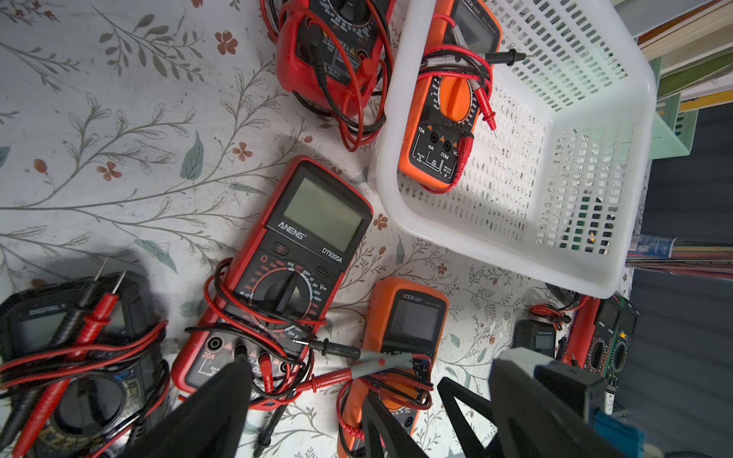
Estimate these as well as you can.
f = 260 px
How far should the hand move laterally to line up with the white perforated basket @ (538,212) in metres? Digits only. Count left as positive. -0.252
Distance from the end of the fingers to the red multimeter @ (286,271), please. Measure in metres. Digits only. 0.129
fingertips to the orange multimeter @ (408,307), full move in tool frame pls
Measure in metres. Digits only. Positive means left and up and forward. -0.042, -0.092, 0.131
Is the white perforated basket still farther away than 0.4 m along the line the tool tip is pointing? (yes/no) No
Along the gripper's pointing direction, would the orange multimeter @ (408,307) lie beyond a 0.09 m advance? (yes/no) Yes
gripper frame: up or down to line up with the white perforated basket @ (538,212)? down
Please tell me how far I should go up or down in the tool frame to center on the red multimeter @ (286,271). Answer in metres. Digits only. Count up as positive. -0.033
